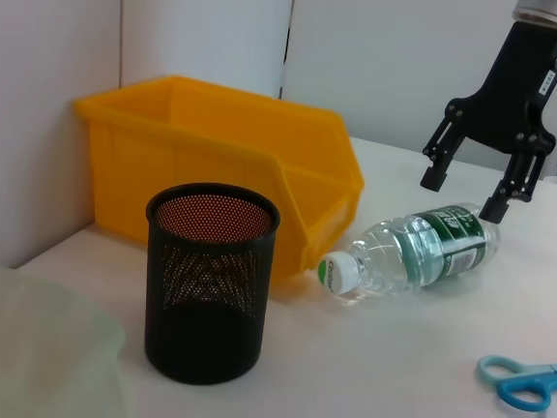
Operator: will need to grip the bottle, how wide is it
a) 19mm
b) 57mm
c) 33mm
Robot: b
